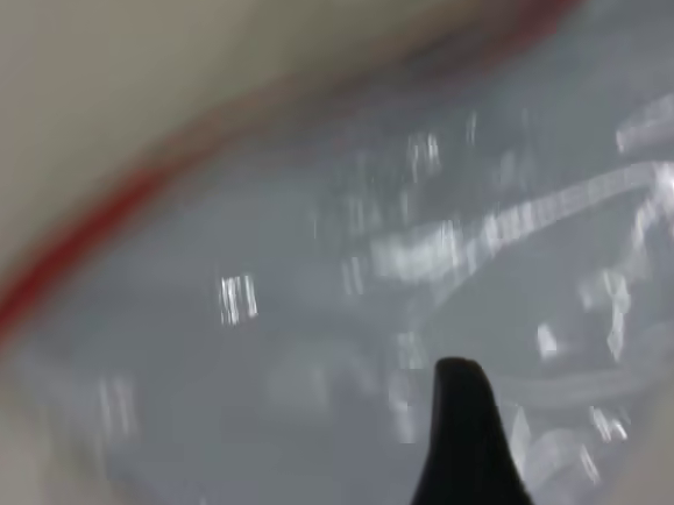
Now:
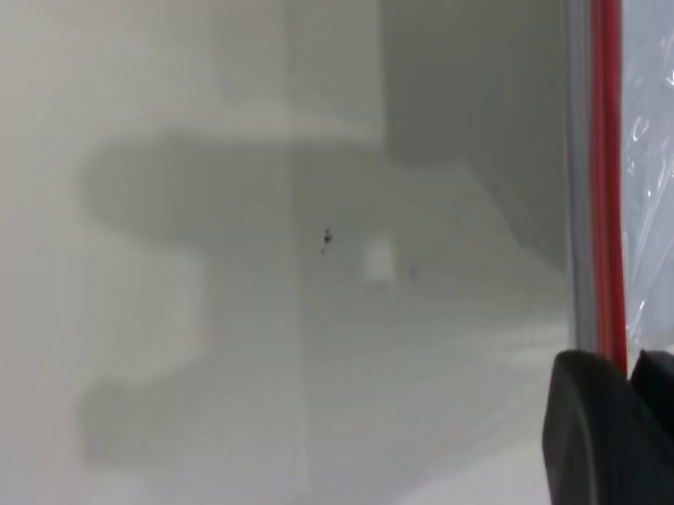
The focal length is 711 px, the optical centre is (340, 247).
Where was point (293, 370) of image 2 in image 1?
[220, 398]
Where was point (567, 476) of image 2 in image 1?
on the gripper
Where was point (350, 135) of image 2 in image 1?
[293, 228]
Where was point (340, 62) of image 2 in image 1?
[294, 177]
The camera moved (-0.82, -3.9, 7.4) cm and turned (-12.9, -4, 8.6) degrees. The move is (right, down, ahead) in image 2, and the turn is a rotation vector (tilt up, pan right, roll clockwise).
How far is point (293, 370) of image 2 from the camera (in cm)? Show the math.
Match in image 1: (220, 398)
Lens distortion: small
Corrected for the turn = (220, 398) rotated by (12.9, 4, -8.6) degrees = (284, 248)
Parallax in y = 248 − 370 = -122 px
Pixels from centre = 248 − 247 = 1 px
Depth = (focal length × move down − pixels from centre × move ahead) / parallax = (711 × (-3.9) − 1 × 7.4) / (-122) = (-2772.9 − 7.4) / (-122) = -2780.3 / (-122) = 22.8 cm
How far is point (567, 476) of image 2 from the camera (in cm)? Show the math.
Match in image 1: it moves with the camera, so can't triangulate
Depth ≈ 10.4 cm
